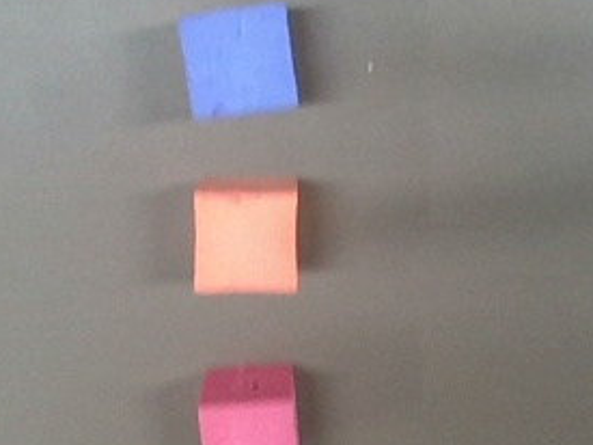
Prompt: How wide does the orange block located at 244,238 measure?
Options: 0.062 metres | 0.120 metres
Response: 0.062 metres

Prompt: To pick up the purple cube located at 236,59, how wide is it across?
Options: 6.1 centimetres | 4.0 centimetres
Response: 6.1 centimetres

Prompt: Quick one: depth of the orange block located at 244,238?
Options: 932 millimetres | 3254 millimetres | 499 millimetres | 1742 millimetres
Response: 499 millimetres

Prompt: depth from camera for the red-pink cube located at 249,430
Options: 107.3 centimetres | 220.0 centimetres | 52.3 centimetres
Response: 52.3 centimetres

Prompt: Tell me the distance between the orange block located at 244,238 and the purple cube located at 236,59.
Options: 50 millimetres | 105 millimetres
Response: 105 millimetres

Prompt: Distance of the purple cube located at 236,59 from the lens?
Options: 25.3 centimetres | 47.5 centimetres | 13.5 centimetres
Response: 47.5 centimetres

